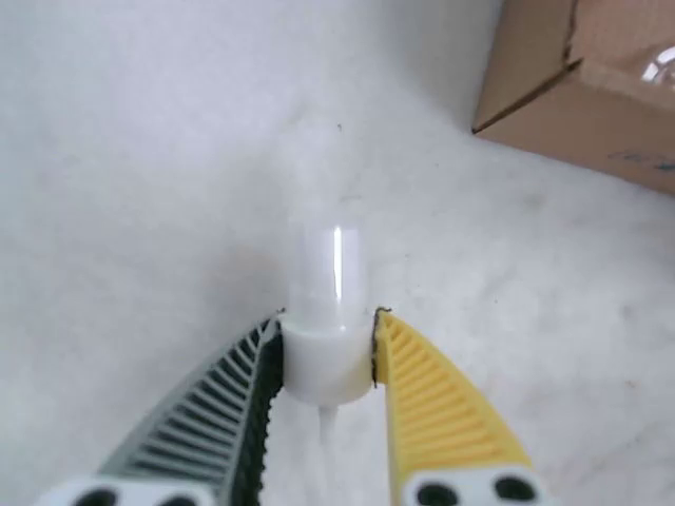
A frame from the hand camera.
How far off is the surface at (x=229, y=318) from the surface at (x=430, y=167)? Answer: ~3 inches
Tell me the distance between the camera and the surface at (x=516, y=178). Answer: ~6 inches
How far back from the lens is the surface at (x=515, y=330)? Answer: ~6 inches
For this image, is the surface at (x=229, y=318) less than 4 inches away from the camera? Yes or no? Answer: no
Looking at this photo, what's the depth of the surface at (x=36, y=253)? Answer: ~6 inches
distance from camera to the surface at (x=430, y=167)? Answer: ~6 inches
